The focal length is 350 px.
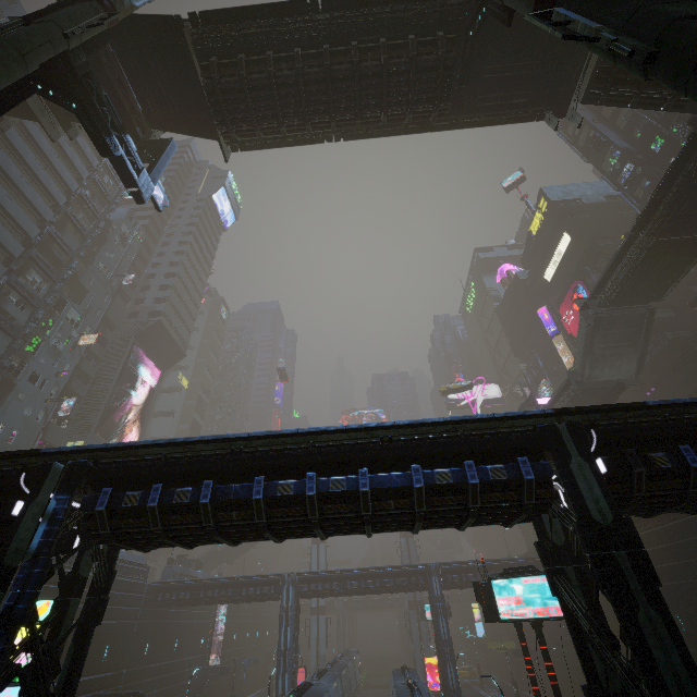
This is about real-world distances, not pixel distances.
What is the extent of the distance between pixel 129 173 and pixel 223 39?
7441 mm

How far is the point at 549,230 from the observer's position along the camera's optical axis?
49938mm

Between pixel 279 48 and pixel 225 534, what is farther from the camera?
pixel 279 48

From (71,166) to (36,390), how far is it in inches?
1014

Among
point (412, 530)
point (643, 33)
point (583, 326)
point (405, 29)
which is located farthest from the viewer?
point (583, 326)

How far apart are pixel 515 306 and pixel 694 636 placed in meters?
49.6

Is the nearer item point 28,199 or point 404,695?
point 404,695

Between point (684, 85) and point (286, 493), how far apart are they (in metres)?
10.4

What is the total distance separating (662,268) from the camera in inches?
942

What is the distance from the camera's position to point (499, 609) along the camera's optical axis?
14.1 meters

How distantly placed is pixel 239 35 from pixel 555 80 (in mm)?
15558

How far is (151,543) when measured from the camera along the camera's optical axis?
9.75 metres

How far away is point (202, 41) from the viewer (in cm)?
1584

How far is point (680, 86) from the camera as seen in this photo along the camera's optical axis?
4.96 metres

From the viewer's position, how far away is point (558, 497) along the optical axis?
9.11 meters

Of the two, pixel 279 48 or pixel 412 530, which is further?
pixel 279 48

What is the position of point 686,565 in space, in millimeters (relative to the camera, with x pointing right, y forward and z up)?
(19740, 20344, -12683)

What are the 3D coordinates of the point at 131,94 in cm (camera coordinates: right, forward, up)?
(-1265, 2030, 1481)

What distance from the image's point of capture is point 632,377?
29781 millimetres

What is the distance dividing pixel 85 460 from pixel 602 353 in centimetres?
3456

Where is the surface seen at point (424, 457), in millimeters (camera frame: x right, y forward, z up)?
(1953, 8992, -2824)

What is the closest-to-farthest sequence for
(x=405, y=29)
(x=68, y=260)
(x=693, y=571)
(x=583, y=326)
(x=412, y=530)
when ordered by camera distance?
(x=412, y=530), (x=405, y=29), (x=693, y=571), (x=583, y=326), (x=68, y=260)

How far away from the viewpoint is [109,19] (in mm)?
12562
